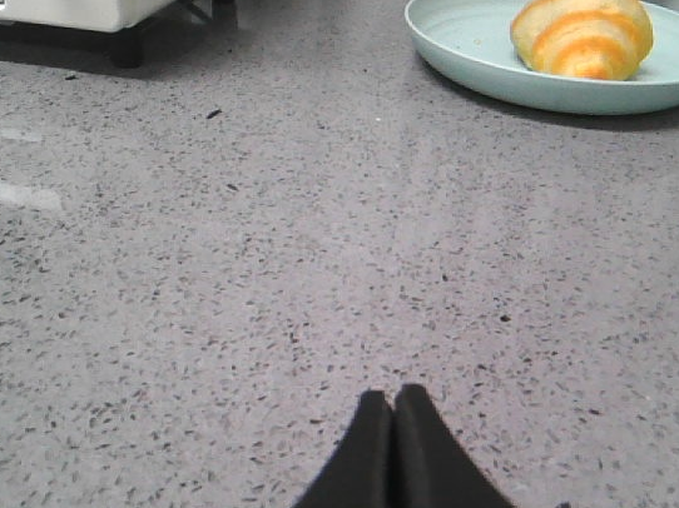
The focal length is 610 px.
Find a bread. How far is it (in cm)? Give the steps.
Location: (583, 29)
Edges: (510, 27), (651, 33)
Span in pixels = sqrt((651 - 510)**2 + (33 - 27)**2) = 141 px
Physical span ~ 8.3 cm
Depth = focal length * physical span / span in pixels = 610 * 8.3 / 141 = 35.9 cm
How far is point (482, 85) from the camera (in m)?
0.34
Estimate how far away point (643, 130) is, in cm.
33.2
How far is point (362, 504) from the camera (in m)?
0.08
